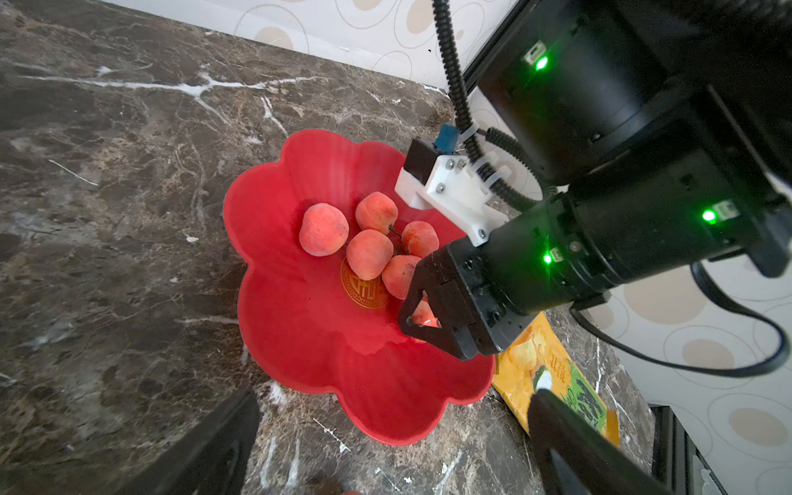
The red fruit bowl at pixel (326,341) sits 13 cm from the gripper's fingertips.
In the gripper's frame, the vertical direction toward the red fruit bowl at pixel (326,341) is down.
